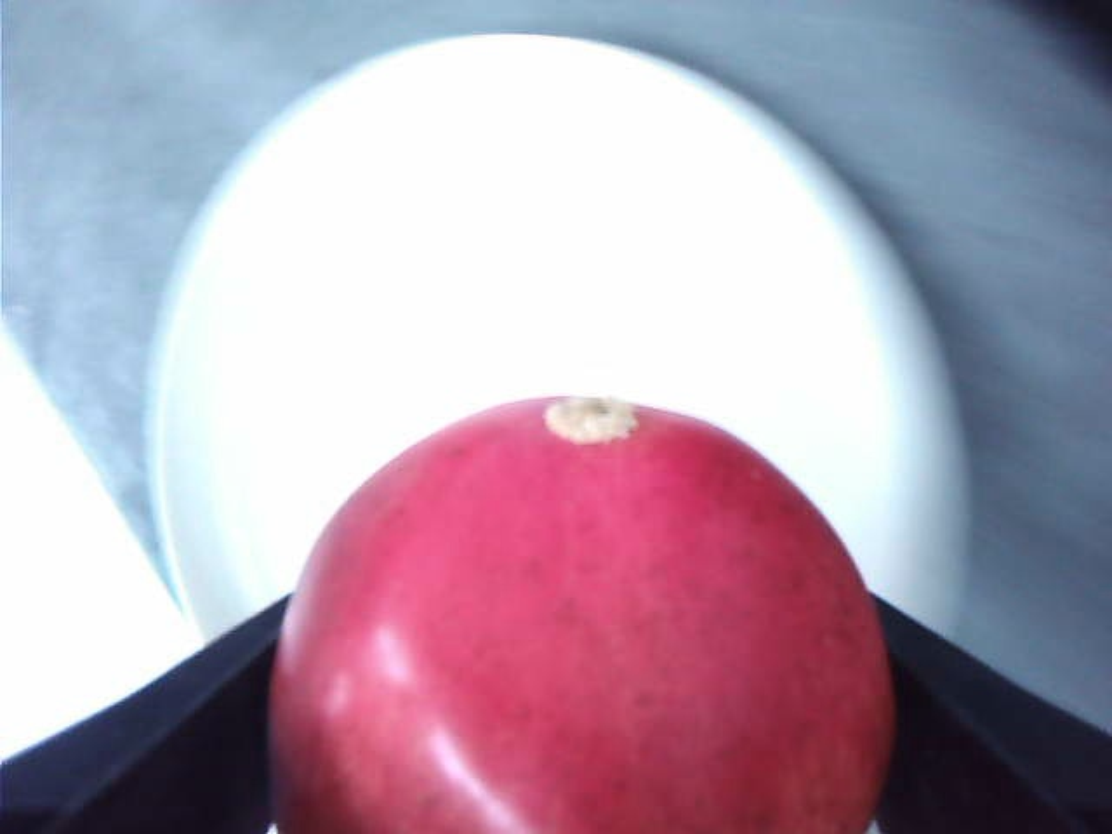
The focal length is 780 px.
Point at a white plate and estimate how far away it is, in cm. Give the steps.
Pixel: (483, 221)
Opposite edges: (163, 336), (929, 332)
Size in the image = sqrt((929 - 163)^2 + (336 - 332)^2) = 766 px
Actual size ≈ 19.6 cm
Distance = focal length * actual size / size in the image = 780 * 19.6 / 766 = 20.0 cm
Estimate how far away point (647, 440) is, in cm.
8.1
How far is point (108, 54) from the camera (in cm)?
25.5
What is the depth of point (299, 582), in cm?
8.2
